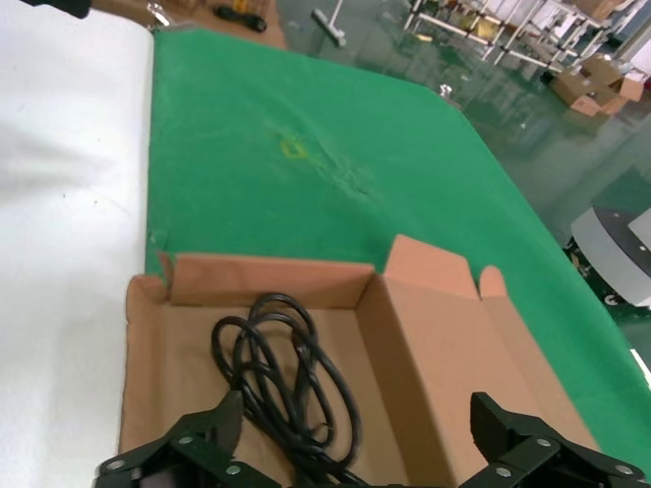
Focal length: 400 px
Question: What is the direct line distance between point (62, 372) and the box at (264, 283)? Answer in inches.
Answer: 6.1

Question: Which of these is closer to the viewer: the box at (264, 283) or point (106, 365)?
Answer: point (106, 365)

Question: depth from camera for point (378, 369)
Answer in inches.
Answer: 13.8

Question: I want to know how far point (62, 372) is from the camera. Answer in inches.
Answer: 10.7

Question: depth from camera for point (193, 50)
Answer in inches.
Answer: 23.7

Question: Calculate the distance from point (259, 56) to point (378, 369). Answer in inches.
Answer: 21.6

